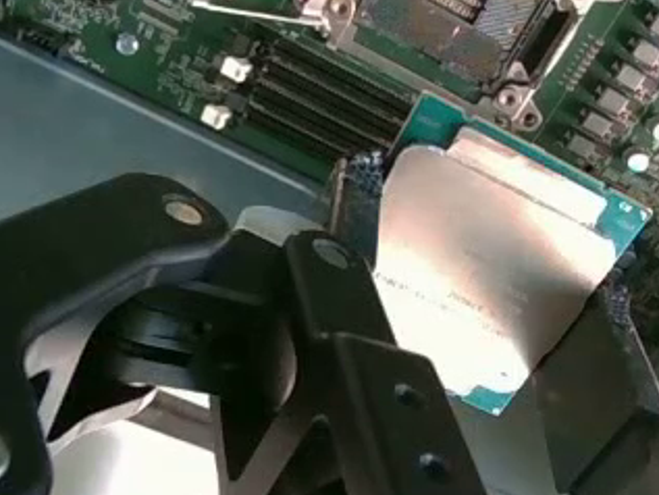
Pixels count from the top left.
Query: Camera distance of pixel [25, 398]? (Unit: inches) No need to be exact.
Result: 3 in
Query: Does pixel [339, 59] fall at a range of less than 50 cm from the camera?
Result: yes
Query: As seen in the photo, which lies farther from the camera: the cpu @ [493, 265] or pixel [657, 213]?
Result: pixel [657, 213]
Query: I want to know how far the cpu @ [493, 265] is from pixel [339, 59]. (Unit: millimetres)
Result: 180 mm
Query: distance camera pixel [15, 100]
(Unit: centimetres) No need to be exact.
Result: 29 cm
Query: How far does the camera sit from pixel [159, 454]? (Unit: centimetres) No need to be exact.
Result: 41 cm
